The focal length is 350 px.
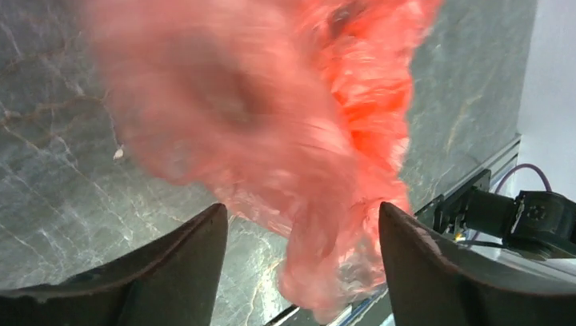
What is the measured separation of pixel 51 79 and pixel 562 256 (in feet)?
1.756

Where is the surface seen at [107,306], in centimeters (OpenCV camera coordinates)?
(-3.1, 2.4, 6.0)

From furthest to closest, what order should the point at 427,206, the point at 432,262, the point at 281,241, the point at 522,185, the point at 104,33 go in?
the point at 522,185
the point at 427,206
the point at 281,241
the point at 104,33
the point at 432,262

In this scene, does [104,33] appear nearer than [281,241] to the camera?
Yes

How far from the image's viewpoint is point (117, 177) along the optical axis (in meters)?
0.169

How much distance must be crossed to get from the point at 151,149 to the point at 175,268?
101 mm

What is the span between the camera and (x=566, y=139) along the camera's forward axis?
0.644m

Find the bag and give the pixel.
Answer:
[281, 117]

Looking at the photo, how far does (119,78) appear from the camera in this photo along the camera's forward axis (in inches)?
6.30

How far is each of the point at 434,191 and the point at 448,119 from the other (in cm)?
9.4

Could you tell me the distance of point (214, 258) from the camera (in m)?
0.125

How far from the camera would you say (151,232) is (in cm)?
18.7

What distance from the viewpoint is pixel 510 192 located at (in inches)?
29.24

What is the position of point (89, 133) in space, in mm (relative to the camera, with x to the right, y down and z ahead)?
(-88, -13, 157)

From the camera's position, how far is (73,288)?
0.210 ft

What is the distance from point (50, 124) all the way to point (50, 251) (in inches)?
2.21

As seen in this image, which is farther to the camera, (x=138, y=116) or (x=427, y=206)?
(x=427, y=206)

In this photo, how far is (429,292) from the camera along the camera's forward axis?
0.275ft
